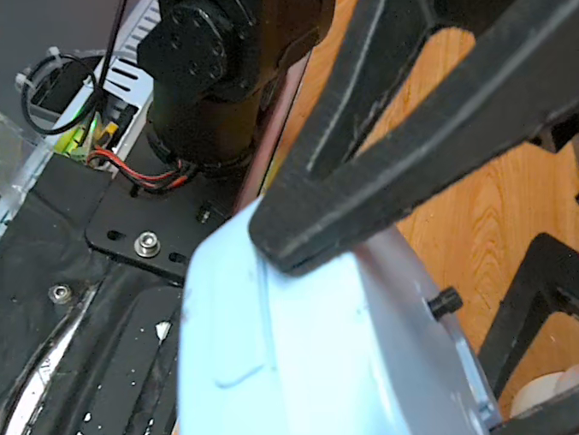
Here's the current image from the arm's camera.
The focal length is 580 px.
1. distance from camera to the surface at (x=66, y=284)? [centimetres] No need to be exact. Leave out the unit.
33
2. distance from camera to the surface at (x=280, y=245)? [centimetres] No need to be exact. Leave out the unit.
11
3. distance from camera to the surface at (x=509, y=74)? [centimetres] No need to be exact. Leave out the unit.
9
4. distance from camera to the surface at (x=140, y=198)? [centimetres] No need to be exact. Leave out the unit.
37
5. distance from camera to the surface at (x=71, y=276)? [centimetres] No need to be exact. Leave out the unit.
33
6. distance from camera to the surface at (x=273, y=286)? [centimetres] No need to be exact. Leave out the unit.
11
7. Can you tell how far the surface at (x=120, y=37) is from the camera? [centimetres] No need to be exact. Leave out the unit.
44
